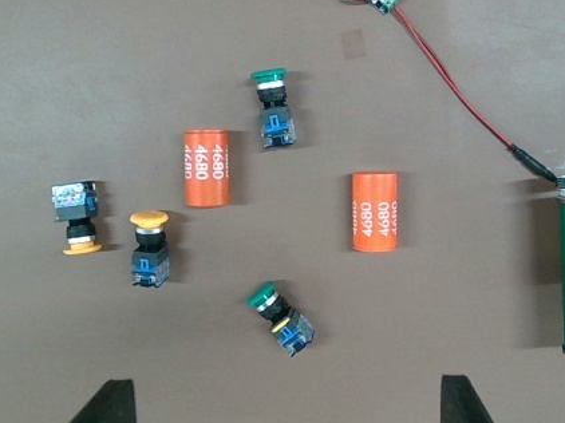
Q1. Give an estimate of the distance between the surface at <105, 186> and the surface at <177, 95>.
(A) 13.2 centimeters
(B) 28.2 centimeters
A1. (A)

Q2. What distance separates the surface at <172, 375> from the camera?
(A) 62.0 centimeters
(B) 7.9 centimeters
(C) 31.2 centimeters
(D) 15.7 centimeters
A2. (A)

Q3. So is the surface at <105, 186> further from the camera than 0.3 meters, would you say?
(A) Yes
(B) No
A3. (A)

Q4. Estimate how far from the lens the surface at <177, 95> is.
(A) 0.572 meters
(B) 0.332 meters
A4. (A)

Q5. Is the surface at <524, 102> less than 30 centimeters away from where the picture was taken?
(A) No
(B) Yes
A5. (A)

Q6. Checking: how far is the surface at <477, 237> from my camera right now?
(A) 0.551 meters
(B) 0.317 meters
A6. (A)

